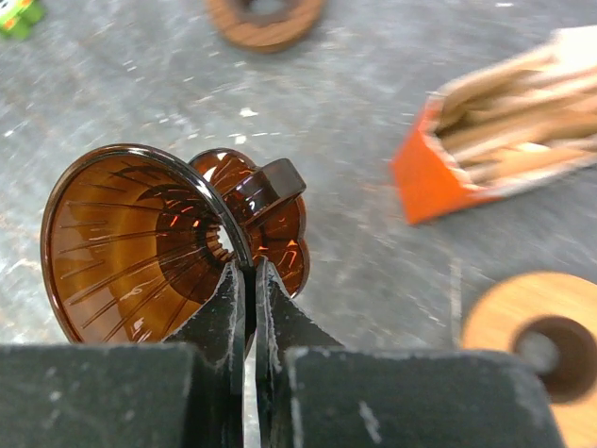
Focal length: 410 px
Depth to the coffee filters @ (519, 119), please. 23.1 centimetres.
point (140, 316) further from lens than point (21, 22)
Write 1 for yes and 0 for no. 0
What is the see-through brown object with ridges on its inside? A coffee dripper
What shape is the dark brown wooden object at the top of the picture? A ring
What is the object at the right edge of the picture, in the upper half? An orange box of paper coffee filters
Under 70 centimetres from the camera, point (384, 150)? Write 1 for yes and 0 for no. 1
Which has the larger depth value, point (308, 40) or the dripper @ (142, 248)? It would be point (308, 40).
